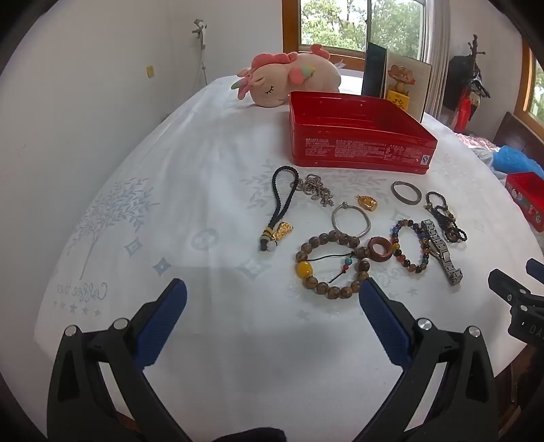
> From the viewpoint of this shot, is pixel (95, 256) under 50 cm away? Reply YES or NO.
YES
> So how far away from us is pixel (296, 163) in this picture?
30.7 cm
> Tell me the distance from the camera to the empty red tin @ (360, 143).
26.7 cm
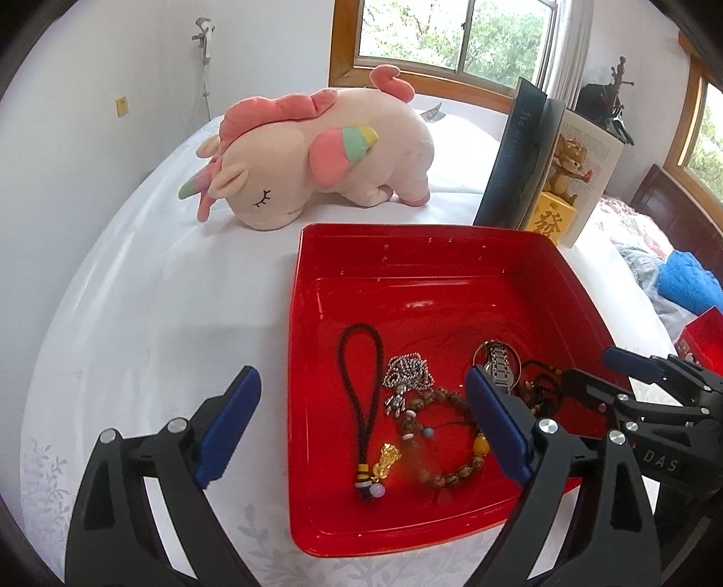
> From the viewpoint of this shot, is the yellow block @ (559, 203) under 20 cm away? Reply YES or NO.
NO
> So how far away from us is pixel (302, 295) in this picture?
20.5 cm
> Tell me the distance from the camera to pixel (396, 424).
18.6 cm
